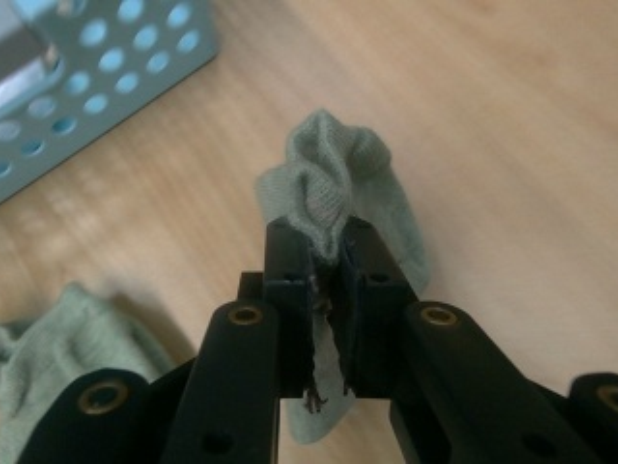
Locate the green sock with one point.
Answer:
(331, 182)

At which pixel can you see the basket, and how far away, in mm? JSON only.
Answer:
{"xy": [12, 124], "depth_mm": 138}

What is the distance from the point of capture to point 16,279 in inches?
6.46

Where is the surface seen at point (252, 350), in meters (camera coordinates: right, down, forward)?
(-0.009, 0.018, 0.065)

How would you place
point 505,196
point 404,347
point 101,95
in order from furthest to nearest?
point 505,196
point 101,95
point 404,347

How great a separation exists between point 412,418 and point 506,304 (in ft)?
0.38

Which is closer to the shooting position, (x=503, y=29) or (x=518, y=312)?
(x=518, y=312)

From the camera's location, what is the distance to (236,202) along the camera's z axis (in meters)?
0.18

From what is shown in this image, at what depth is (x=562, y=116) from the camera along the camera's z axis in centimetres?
19.2

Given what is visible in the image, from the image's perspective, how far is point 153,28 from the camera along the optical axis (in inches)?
5.84

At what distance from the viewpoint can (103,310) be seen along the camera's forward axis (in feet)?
0.45

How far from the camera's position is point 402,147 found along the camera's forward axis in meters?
0.18

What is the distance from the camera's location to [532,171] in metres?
0.18

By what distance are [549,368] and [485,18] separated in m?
0.16

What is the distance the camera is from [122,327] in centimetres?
13.6

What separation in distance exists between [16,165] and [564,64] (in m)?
0.24

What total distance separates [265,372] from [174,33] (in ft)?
0.48

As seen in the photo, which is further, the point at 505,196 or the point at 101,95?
the point at 505,196

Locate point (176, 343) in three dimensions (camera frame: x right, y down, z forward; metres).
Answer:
(-0.052, 0.044, 0.161)
